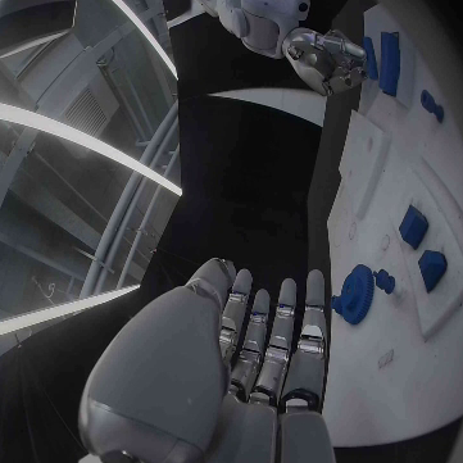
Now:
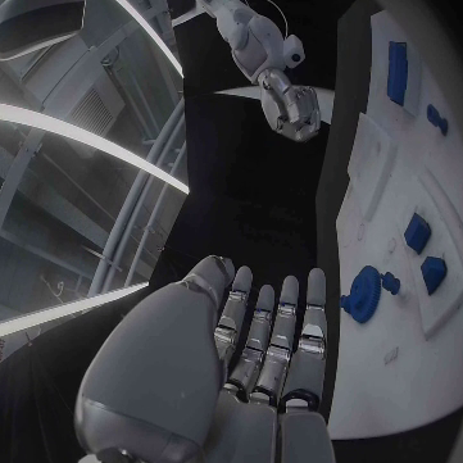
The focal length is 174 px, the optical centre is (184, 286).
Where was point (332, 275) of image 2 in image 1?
[326, 275]
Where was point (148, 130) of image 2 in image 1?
[142, 131]
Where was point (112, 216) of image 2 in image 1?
[104, 217]
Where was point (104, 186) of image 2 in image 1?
[97, 187]
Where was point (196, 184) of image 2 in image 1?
[189, 186]
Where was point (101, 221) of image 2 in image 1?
[94, 222]
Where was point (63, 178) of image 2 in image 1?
[56, 179]
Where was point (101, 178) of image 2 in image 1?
[95, 179]
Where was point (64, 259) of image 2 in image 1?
[56, 260]
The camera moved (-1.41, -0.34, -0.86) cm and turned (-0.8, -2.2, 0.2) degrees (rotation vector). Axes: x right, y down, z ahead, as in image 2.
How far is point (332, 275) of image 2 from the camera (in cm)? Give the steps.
Match in image 1: (326, 275)
Lens distortion: too large to triangulate
Depth ≈ 27.0 cm
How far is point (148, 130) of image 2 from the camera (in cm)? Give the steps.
Match in image 1: (142, 131)
Lens distortion: too large to triangulate
Depth ≈ 251.9 cm
